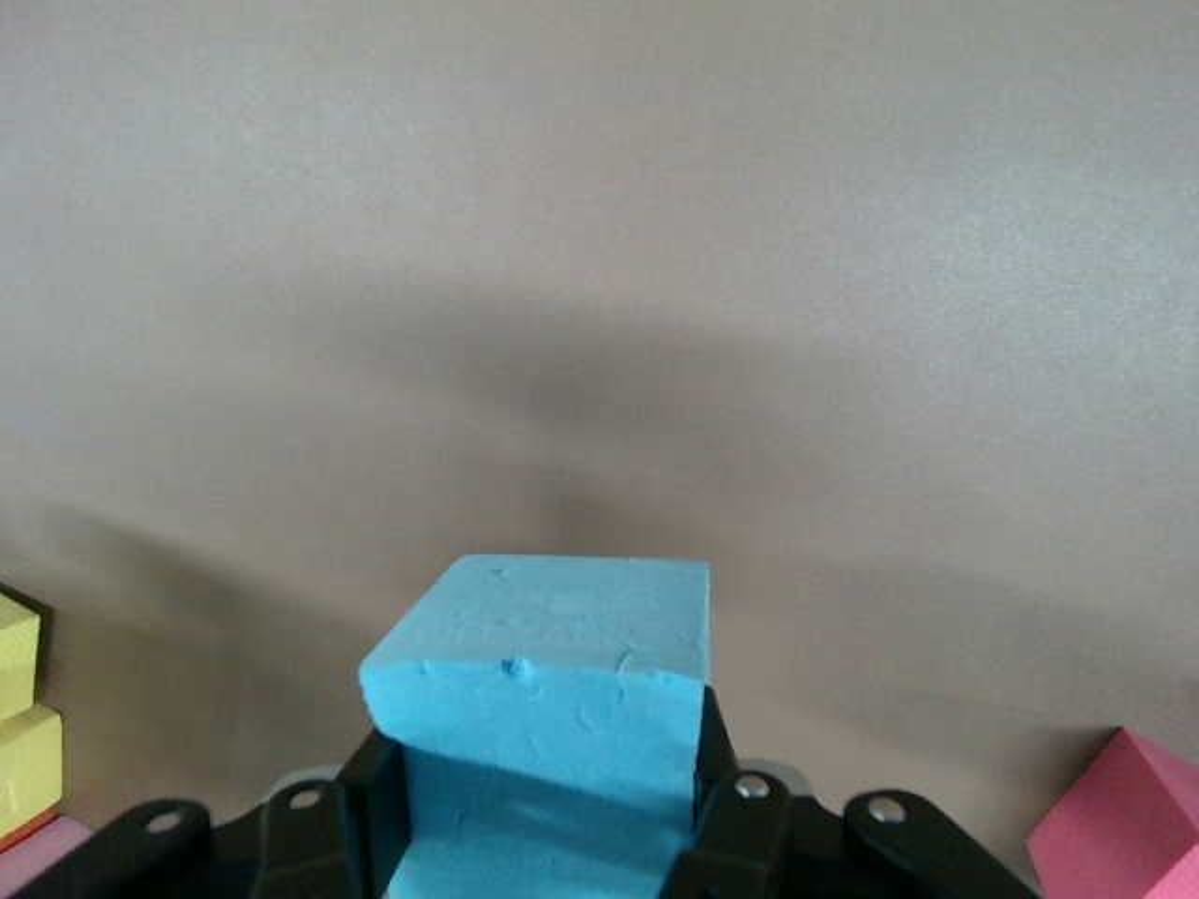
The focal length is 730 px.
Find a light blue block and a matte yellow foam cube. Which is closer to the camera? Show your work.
Light blue block: at (538, 684), depth ~ 11.8 cm
Matte yellow foam cube: at (30, 735), depth ~ 39.4 cm
Comparison: 11.8 < 39.4
Closer: light blue block
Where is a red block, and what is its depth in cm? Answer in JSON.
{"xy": [1117, 838], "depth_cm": 23.5}
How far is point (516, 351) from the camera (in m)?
0.297
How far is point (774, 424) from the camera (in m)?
0.275
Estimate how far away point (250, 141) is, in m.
0.313
